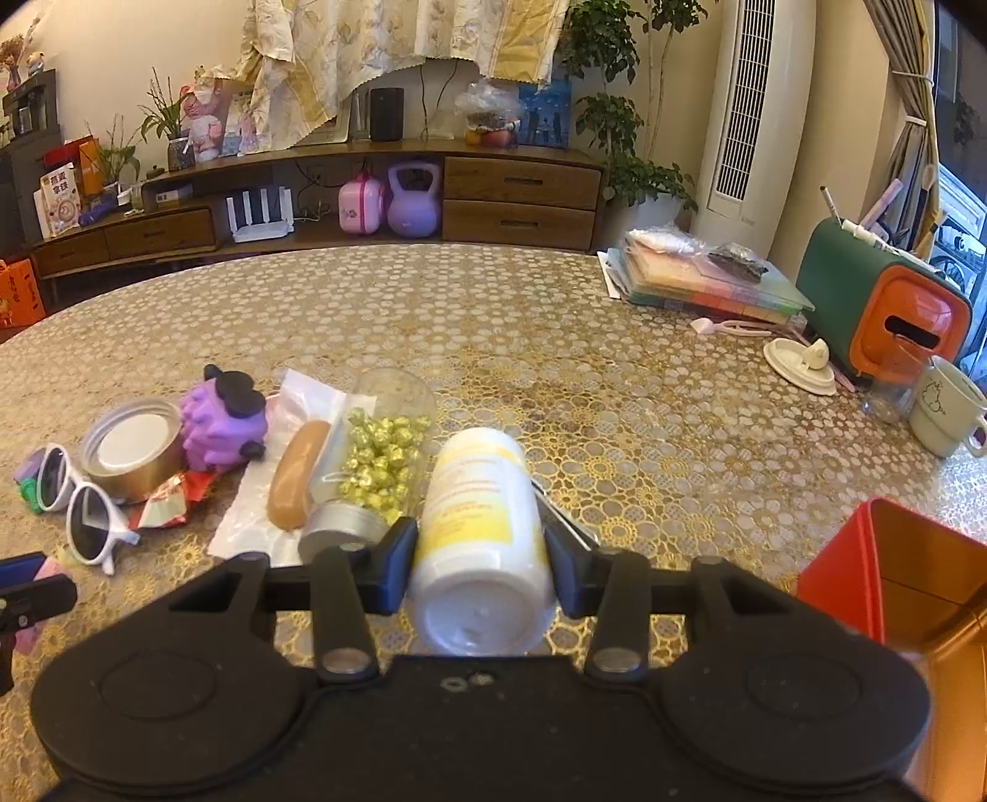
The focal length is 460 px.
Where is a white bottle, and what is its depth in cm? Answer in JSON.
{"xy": [481, 597], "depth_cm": 10.4}
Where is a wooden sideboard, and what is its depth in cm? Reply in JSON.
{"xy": [519, 196], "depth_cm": 135.2}
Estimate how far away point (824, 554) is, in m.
0.180
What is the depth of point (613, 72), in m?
1.189
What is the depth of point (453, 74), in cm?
134.3
